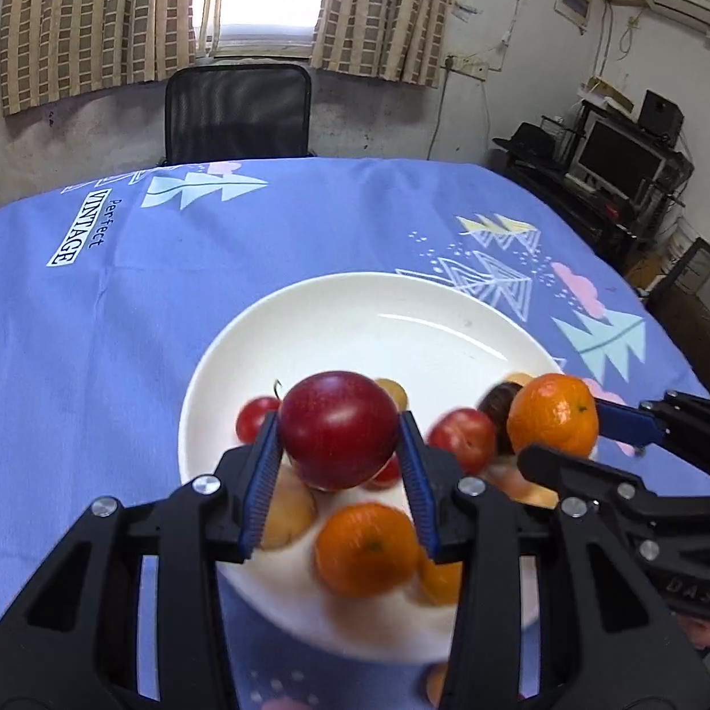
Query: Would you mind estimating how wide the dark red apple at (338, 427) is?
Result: 3.7 cm
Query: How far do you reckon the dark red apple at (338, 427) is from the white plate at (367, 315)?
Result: 16.9 cm
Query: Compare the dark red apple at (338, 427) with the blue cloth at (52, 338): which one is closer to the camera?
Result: the dark red apple
